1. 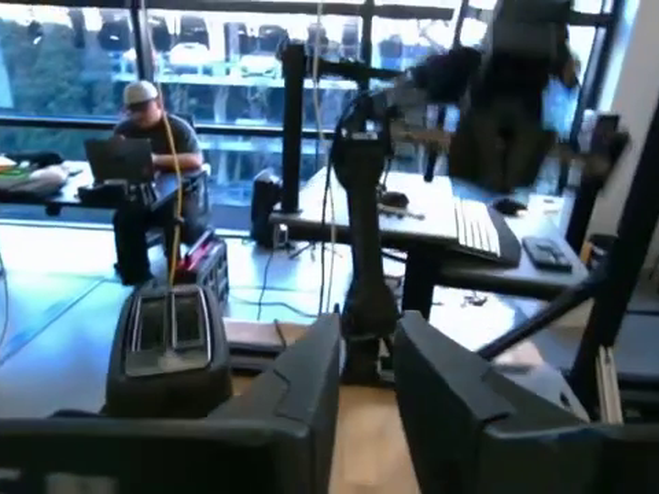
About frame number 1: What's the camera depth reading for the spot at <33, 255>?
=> Estimated at 3155 mm.
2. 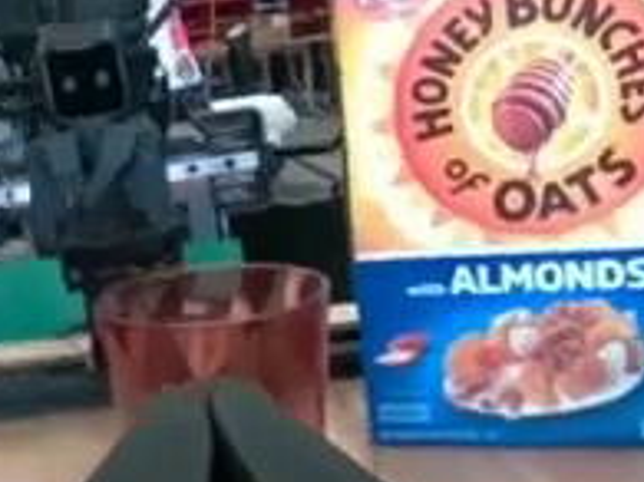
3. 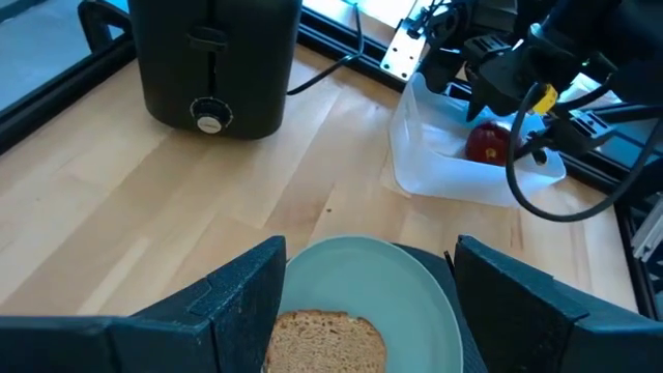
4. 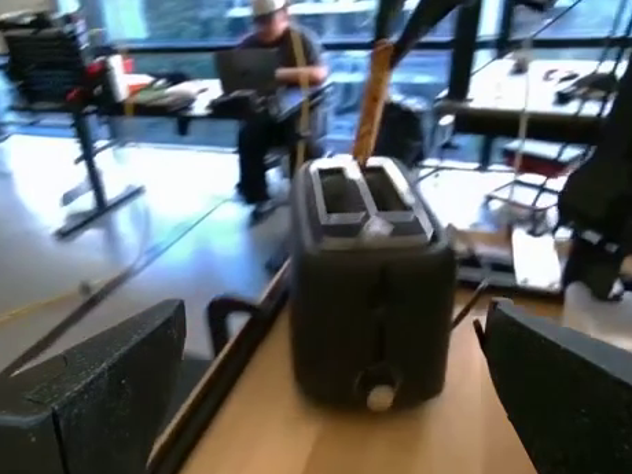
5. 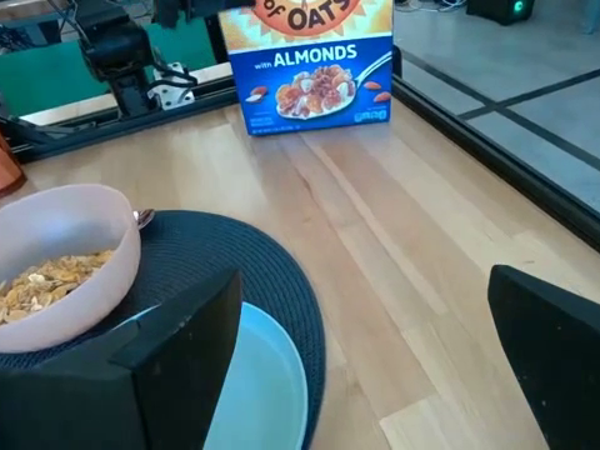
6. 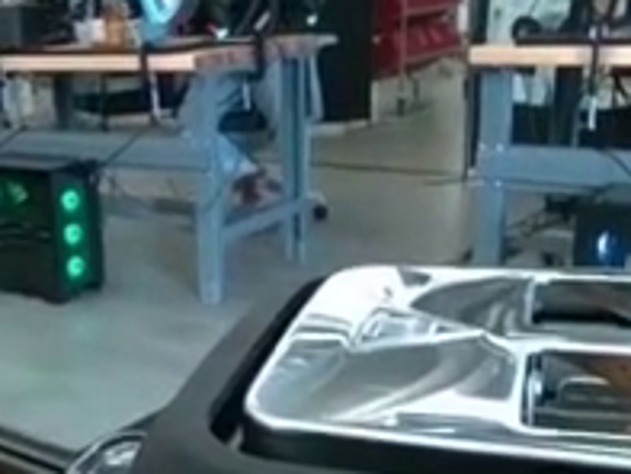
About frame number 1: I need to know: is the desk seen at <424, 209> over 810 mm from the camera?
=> Yes.
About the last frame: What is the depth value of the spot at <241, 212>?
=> It's about 4027 mm away.
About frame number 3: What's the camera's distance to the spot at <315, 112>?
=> The spot at <315, 112> sits about 449 mm away.
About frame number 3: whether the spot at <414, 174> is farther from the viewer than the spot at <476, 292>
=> Yes.
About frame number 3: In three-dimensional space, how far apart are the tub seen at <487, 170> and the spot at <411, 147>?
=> Around 86 mm.
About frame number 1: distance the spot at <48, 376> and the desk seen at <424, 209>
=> It comes to 1877 mm.
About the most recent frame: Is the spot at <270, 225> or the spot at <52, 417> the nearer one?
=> Pretty sure it's the spot at <52, 417>.
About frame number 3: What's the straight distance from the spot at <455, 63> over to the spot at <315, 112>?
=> ~208 mm
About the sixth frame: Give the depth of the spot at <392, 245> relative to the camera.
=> That's 4342 mm.
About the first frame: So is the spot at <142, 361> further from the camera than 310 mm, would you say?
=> Yes.
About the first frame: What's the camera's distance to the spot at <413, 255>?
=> The camera is 1036 mm from the spot at <413, 255>.
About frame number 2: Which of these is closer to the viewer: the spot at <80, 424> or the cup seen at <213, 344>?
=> Closer: the cup seen at <213, 344>
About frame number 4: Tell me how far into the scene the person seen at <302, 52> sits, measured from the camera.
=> Around 2419 mm.
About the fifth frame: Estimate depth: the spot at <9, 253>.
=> I'd estimate 422 mm.
